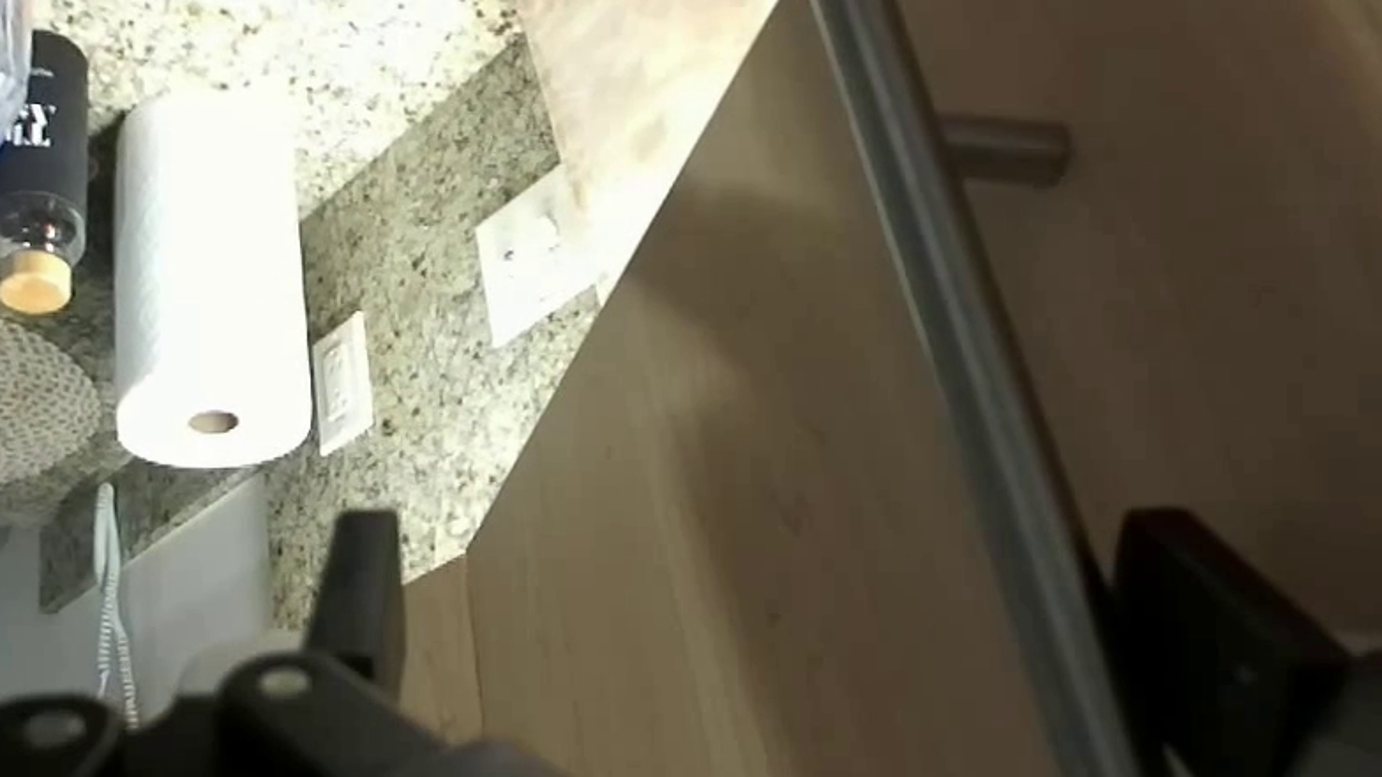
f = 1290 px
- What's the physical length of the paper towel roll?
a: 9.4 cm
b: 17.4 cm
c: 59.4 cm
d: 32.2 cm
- d: 32.2 cm
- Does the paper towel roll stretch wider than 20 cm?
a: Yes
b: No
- b: No
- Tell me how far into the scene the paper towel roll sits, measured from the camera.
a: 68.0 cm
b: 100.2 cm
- b: 100.2 cm
